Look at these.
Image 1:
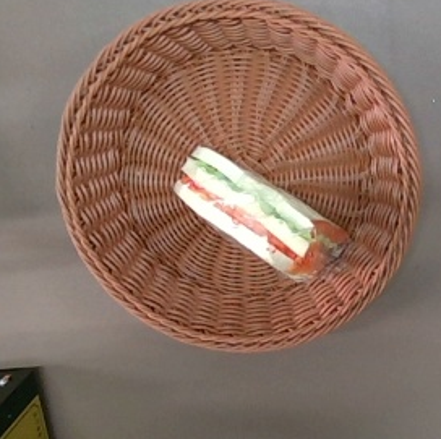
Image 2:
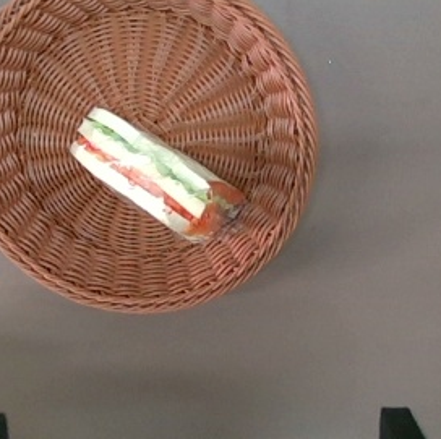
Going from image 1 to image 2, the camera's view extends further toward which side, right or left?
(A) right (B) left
(A) right
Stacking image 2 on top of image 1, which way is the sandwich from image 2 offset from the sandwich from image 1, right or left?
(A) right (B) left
(B) left
